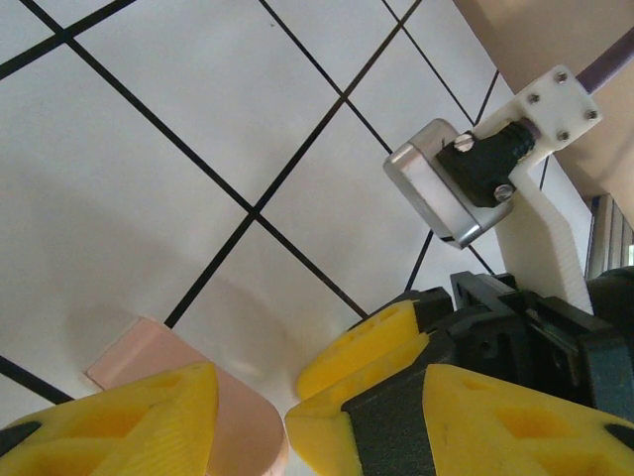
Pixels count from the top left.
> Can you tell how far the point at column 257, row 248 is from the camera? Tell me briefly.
The point at column 257, row 248 lies at roughly 7.0 inches from the camera.
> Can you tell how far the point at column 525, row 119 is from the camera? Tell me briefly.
The point at column 525, row 119 lies at roughly 4.4 inches from the camera.
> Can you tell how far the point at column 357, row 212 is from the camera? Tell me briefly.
The point at column 357, row 212 lies at roughly 8.7 inches from the camera.
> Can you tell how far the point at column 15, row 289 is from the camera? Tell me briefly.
The point at column 15, row 289 lies at roughly 4.9 inches from the camera.
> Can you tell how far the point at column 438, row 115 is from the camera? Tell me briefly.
The point at column 438, row 115 lies at roughly 11.4 inches from the camera.
